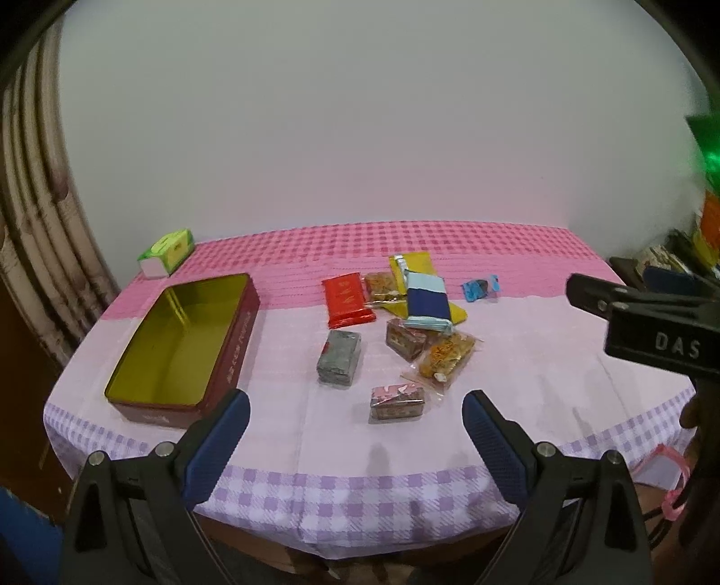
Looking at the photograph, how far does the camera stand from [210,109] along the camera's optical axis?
436mm

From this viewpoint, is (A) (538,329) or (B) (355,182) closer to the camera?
(A) (538,329)

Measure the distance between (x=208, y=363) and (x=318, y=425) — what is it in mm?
181

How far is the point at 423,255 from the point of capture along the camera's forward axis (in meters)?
0.453

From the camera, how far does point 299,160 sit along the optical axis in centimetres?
53.3

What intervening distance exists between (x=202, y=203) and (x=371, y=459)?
0.682 m

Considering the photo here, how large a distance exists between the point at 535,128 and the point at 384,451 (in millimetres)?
698

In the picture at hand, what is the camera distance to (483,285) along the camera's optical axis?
0.375 metres

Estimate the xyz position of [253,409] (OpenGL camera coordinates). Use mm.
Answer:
(-112, -110, -276)

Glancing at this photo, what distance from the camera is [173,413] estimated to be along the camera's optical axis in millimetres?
231

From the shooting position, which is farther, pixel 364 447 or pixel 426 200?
pixel 426 200

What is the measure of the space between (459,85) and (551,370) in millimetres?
554

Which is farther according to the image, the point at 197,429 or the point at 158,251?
the point at 158,251

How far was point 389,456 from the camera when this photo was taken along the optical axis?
0.746 ft

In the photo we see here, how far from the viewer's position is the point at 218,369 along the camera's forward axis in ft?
0.864

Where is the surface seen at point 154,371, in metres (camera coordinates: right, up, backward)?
(-0.296, -0.090, -0.323)

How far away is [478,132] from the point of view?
18.17 inches
